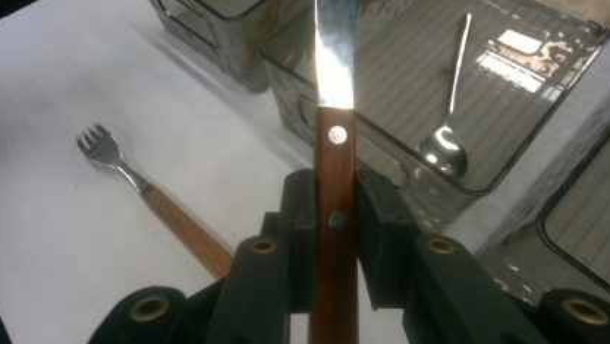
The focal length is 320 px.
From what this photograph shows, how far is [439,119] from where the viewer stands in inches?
9.85

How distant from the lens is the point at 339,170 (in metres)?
0.084

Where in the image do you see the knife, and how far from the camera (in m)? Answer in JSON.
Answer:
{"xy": [335, 144], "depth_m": 0.085}

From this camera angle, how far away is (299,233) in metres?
0.069

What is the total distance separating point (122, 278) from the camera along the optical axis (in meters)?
0.217

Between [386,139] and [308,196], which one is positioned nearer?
[308,196]

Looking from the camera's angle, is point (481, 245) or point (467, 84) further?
point (467, 84)

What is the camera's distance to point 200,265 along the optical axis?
21.6 centimetres

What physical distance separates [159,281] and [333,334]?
0.568ft

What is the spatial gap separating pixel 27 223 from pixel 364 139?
0.260 metres

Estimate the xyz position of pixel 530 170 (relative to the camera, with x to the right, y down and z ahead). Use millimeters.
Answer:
(161, -1, 225)

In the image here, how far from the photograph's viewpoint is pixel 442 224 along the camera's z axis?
0.637 feet

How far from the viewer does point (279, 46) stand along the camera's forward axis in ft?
0.685

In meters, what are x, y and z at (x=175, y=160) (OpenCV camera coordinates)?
(-0.104, -0.009, 0.256)

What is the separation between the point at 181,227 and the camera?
0.220 m

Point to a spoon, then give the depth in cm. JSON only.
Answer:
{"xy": [446, 135], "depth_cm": 24.1}

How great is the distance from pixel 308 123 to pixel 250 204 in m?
0.072

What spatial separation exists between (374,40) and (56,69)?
12.34 inches

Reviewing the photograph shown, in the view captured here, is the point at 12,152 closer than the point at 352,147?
No
